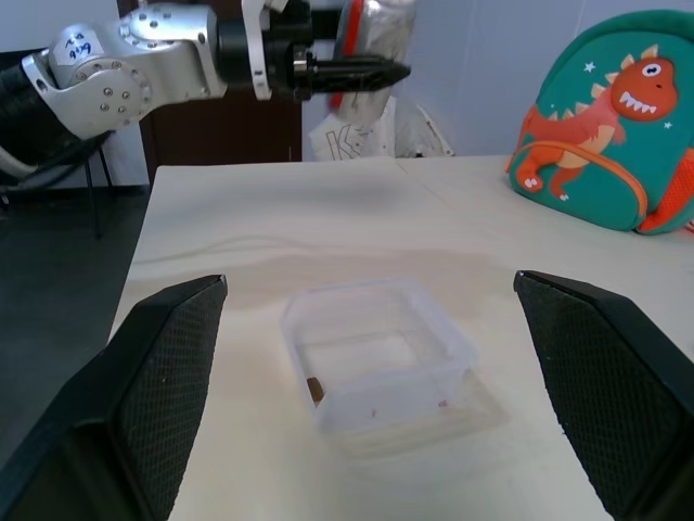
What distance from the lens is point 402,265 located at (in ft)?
1.421

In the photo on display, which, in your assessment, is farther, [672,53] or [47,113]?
[672,53]

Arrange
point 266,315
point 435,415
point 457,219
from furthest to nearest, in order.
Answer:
point 457,219
point 266,315
point 435,415

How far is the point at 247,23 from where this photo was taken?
305 mm

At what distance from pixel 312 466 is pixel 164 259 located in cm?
26.4

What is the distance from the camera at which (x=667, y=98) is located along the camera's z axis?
0.500 m

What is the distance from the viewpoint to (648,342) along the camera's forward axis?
2.62 inches

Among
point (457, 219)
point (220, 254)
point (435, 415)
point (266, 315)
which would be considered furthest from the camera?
point (457, 219)

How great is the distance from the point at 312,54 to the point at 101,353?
0.313 meters

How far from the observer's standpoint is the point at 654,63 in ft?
1.710

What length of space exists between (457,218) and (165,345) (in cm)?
51.5

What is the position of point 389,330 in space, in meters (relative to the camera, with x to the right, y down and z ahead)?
(0.036, 0.058, 0.340)

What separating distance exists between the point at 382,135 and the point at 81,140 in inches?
45.24

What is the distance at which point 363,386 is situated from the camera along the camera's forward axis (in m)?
0.234

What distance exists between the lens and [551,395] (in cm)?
8.7

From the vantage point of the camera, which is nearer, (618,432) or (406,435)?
(618,432)

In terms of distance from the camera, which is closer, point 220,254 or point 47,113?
point 47,113

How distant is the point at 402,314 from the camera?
34.8 cm

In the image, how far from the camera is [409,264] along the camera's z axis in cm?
43.6

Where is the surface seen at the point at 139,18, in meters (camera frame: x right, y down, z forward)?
(-0.143, -0.166, 0.294)

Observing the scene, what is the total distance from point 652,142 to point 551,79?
173 millimetres

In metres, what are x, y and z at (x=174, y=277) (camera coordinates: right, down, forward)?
(-0.156, 0.018, 0.388)

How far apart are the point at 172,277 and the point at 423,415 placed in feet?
0.825
